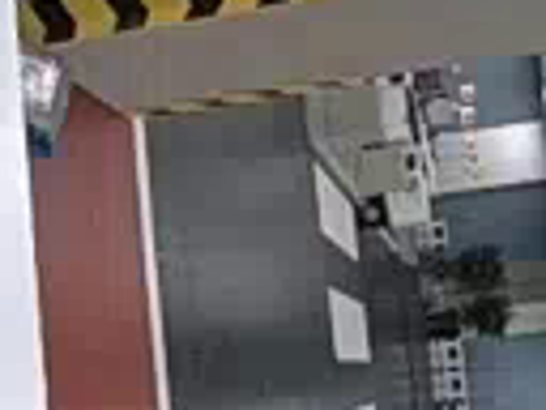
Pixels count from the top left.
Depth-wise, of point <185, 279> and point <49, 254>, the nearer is point <49, 254>.
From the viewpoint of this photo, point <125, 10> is 2.37 m away.
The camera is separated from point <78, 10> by 2.39 m.
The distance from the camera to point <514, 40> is 2.73 m.
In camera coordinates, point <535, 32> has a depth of 2.69 m.
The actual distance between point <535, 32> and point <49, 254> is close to 1.52 m.
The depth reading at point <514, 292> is 10.55 m.
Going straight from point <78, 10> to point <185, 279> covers 1.49 m.
